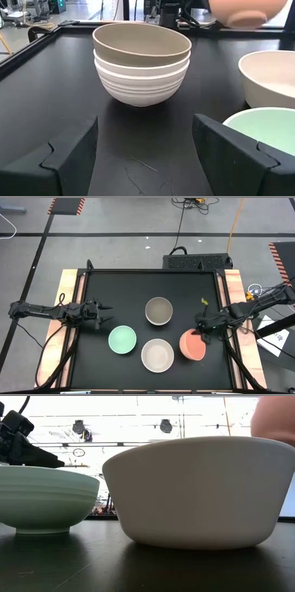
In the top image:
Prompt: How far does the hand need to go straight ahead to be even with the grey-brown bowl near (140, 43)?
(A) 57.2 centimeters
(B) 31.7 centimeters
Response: (B)

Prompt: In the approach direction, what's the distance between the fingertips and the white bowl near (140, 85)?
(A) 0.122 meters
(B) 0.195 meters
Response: (B)

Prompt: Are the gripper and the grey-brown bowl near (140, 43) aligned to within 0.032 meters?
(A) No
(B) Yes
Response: (B)

